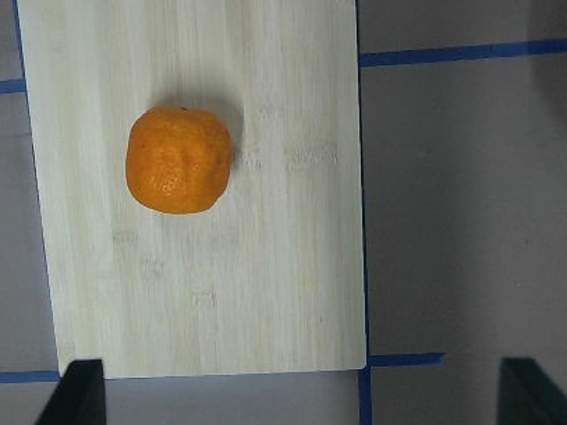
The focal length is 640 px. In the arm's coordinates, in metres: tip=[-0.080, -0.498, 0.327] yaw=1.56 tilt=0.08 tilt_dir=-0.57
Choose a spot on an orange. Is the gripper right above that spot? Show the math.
Orange: pixel (180, 160)
Going straight down, the gripper lands at: (281, 147)
Gap right in the image ≈ -0.065 m
Gap up in the image ≈ 0.003 m
Image right, in the arm's axes = (cos(yaw), sin(yaw)) = (cos(1.56), sin(1.56)) = (0.011, 1.000)
Image up, in the arm's axes = (-sin(yaw), cos(yaw)) = (-1.000, 0.011)
Move = gap right * image right + gap up * image up = -0.065 * (0.011, 1.000) + 0.003 * (-1.000, 0.011) = (-0.004, -0.065) m
Target = tip + move = (-0.080, -0.498) + (-0.004, -0.065) = (-0.084, -0.563) m
Distance to move = sqrt((-0.004)^2 + (-0.065)^2) = 0.065 m
Lined up (within 0.02 m)? 0.065 >= 0.02, so no
